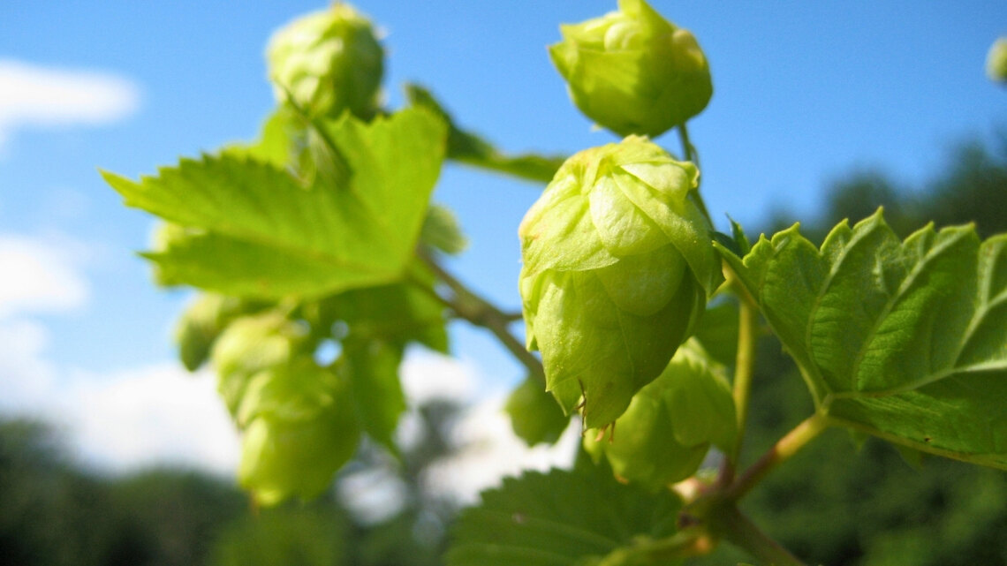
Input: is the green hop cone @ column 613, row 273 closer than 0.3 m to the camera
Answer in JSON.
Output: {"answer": true}
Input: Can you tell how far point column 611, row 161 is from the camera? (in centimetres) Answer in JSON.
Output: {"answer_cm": 12.5}
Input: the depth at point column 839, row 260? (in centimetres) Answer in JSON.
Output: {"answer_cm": 13.0}
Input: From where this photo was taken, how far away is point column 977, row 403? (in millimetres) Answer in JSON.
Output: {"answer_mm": 131}
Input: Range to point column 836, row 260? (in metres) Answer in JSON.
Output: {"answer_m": 0.130}
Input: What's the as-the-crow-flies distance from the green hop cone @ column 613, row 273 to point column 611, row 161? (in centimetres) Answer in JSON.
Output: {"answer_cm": 1.5}
